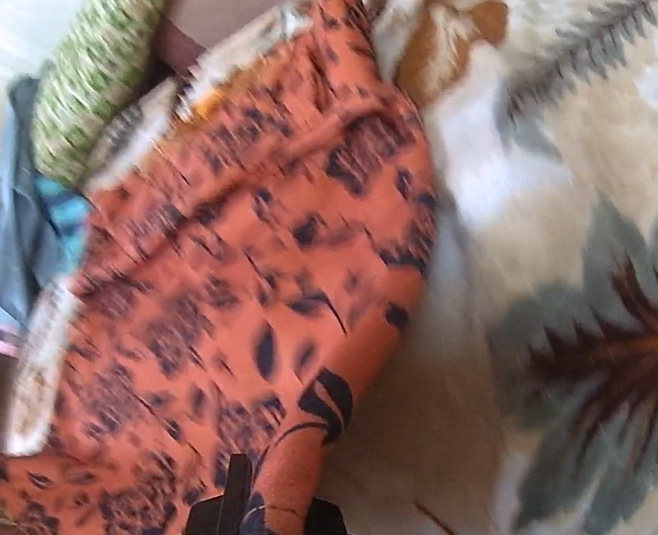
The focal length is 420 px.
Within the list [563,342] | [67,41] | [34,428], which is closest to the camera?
[563,342]

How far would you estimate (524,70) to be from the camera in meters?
0.239

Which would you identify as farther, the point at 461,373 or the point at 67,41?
the point at 67,41

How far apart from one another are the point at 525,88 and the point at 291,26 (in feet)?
1.125

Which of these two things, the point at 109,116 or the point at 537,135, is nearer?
the point at 537,135

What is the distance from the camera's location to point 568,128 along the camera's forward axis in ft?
0.646

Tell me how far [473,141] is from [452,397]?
0.127m

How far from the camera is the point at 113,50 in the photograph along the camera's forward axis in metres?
0.572

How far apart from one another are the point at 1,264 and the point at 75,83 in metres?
0.407

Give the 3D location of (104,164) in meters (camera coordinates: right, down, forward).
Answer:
(-0.417, -0.219, 0.703)

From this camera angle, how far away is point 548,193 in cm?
17.4

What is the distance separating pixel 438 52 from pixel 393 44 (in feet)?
0.212

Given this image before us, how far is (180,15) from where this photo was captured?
59.3 cm

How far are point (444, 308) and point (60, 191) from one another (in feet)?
2.519

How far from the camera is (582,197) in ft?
0.570

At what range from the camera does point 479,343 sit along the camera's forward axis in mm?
174

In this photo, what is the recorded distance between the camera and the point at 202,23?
60.6 centimetres

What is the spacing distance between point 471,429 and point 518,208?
0.101m

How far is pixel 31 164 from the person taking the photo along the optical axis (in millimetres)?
667

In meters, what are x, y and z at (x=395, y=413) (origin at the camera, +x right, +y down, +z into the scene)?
(0.034, 0.069, 0.191)

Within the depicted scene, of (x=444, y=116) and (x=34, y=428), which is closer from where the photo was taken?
(x=444, y=116)

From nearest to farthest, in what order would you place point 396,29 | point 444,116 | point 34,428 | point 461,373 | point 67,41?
point 461,373 < point 444,116 < point 396,29 < point 34,428 < point 67,41

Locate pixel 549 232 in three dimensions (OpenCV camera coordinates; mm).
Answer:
(100, -20, 169)
